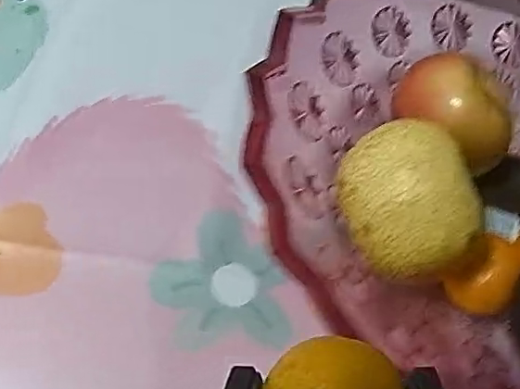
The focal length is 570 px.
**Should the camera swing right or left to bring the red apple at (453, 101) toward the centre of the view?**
Right

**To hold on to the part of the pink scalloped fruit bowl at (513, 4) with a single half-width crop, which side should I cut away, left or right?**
Left

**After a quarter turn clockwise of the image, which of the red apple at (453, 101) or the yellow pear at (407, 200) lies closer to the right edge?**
The red apple

